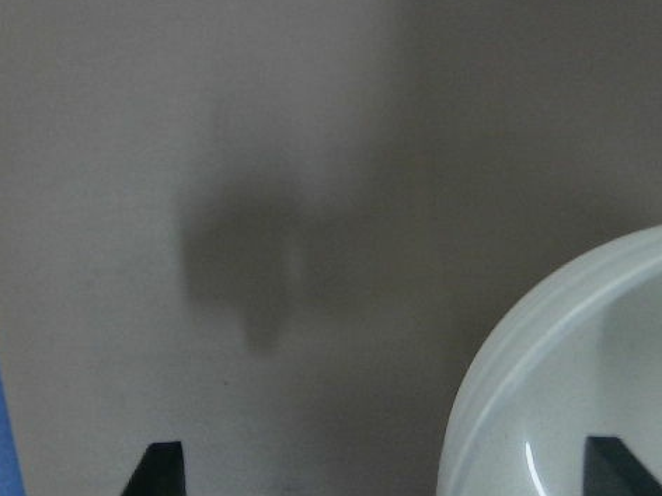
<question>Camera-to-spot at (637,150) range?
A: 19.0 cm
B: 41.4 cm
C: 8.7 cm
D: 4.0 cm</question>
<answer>A: 19.0 cm</answer>
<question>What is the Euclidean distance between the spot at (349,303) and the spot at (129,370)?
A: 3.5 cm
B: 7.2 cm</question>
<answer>B: 7.2 cm</answer>
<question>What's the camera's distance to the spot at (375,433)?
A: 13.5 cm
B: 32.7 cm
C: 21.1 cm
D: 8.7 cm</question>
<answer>C: 21.1 cm</answer>
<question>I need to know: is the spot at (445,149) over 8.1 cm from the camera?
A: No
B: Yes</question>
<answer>B: Yes</answer>
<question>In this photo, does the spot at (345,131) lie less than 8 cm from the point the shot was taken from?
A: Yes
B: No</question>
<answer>B: No</answer>
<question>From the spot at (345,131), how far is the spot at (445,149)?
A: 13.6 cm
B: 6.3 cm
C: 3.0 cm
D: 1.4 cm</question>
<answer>C: 3.0 cm</answer>
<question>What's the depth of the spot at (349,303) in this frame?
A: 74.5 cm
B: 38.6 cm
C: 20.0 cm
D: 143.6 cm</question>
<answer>C: 20.0 cm</answer>
